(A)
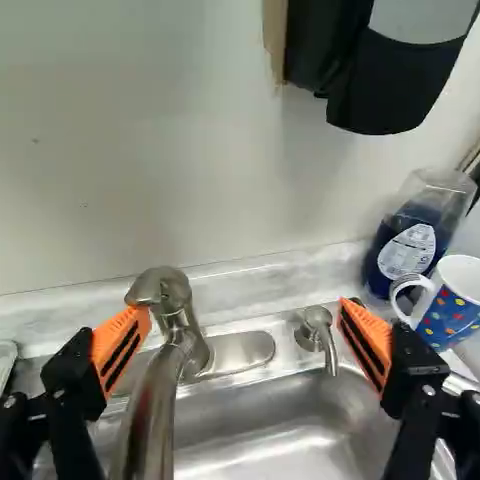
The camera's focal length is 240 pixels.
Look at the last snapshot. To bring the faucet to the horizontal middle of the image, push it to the right.
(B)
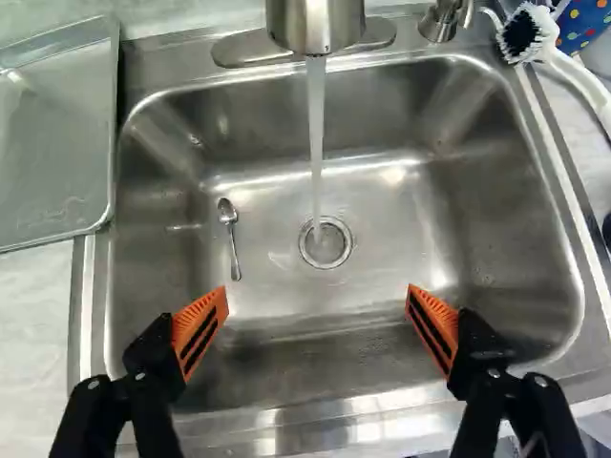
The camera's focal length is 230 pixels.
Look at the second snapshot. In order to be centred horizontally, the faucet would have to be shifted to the left.
